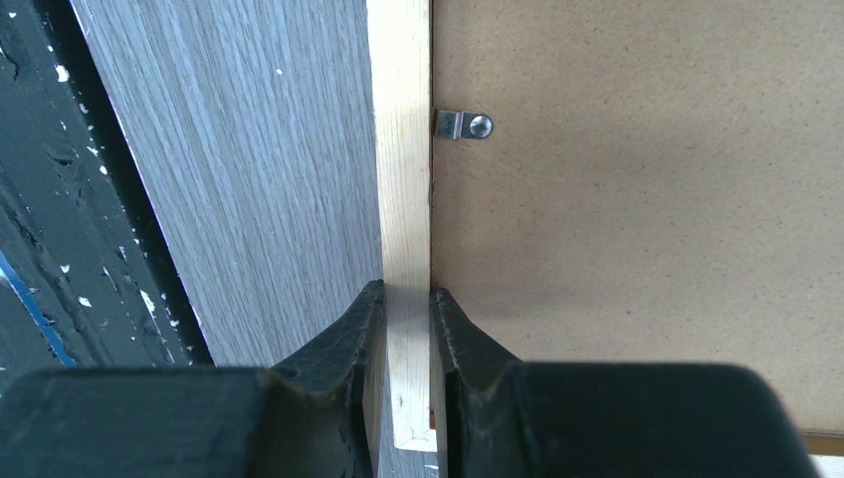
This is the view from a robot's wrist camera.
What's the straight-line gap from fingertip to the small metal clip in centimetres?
6.1
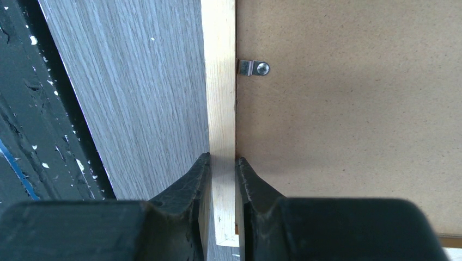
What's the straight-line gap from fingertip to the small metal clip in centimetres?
6.1
